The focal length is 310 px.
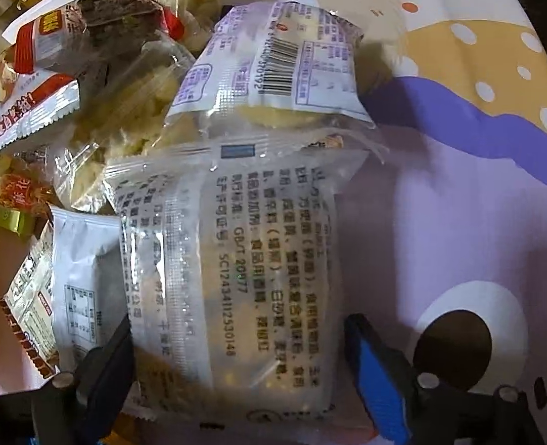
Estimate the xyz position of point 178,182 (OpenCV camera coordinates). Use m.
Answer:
(-0.031, -0.013, 0.097)

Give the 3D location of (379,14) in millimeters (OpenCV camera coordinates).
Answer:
(66, -124, 147)

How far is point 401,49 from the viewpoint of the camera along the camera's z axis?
0.140m

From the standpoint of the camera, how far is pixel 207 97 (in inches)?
3.92

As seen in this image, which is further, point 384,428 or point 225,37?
point 225,37

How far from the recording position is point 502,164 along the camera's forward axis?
11.9cm

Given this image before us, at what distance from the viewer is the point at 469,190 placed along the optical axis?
121mm

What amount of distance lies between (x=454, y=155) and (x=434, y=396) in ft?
0.348

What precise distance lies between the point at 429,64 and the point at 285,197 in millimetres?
120

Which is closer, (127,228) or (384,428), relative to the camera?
(384,428)

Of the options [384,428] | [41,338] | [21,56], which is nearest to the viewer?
[384,428]

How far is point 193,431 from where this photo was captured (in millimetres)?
124

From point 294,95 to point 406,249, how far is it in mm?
77

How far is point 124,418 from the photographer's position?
0.123 metres

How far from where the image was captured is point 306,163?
0.328 ft

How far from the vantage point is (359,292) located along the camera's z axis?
0.124 m

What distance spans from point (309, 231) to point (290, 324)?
0.091ft

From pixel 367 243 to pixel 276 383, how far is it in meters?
0.069

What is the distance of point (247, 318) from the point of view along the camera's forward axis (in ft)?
0.284

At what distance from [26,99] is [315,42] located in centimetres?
12.5

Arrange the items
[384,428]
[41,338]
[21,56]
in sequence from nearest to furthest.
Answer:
1. [384,428]
2. [21,56]
3. [41,338]

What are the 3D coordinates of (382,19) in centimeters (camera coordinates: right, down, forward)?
(6.7, -11.9, 14.6)
